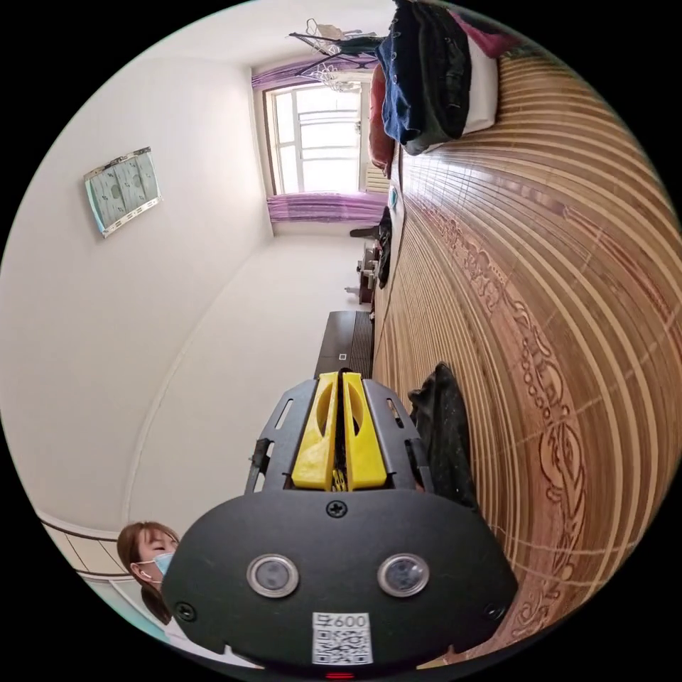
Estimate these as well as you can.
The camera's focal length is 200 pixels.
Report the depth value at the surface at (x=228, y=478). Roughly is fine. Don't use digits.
one hundred fifty-two centimetres
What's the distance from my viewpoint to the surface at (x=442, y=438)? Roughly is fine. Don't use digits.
thirty-one centimetres
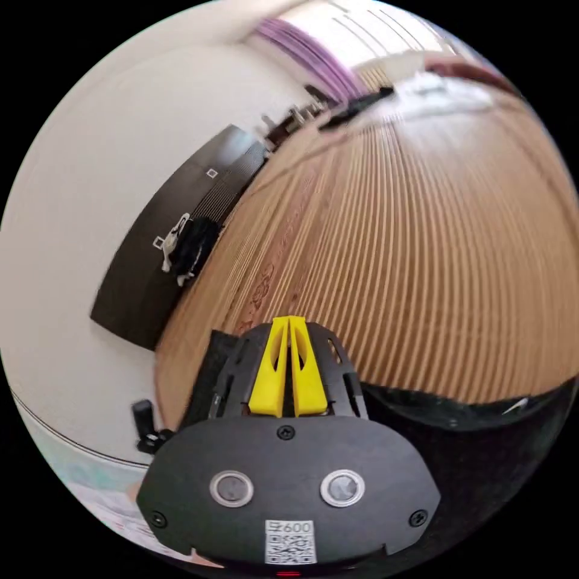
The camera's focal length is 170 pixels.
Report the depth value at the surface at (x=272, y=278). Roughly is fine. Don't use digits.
forty-three centimetres
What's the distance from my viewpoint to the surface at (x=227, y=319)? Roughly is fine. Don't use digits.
fifty centimetres
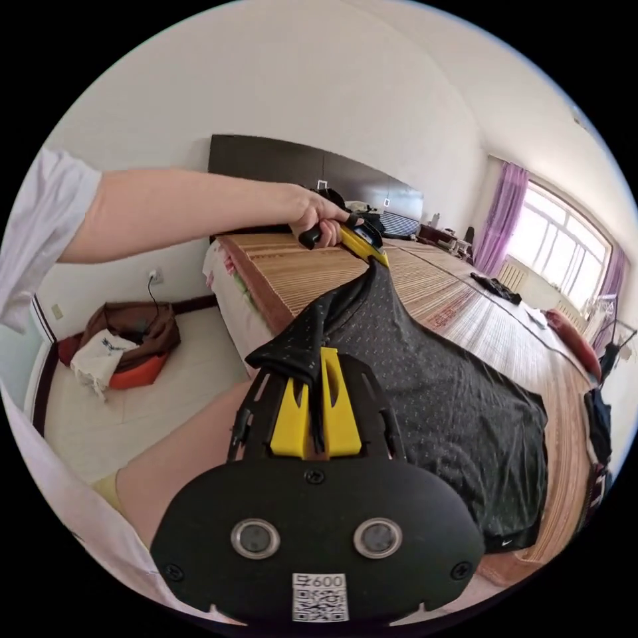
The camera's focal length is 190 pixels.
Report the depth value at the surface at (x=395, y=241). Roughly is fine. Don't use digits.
one hundred fifty-one centimetres
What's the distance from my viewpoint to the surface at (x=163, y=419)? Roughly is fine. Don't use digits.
sixty-nine centimetres
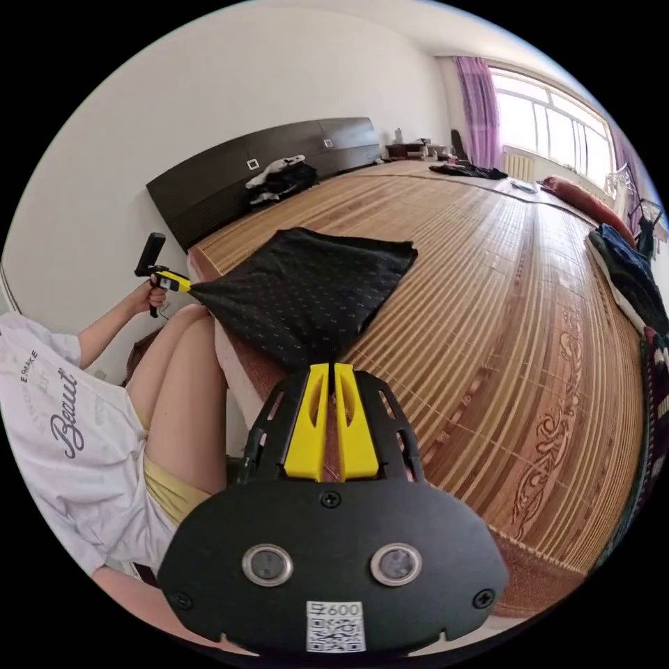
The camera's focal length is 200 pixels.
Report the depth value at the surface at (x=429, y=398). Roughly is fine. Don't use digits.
twenty centimetres
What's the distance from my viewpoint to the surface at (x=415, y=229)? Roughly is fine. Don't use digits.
forty-three centimetres
